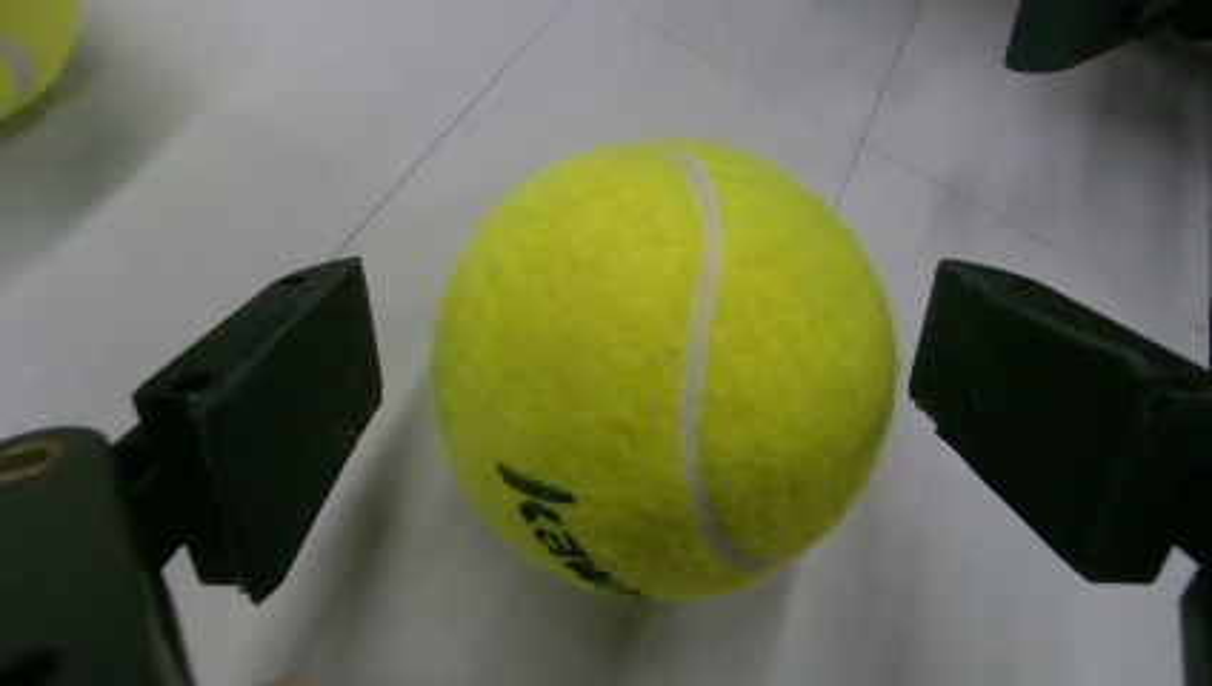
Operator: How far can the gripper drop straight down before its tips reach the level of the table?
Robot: 25 mm
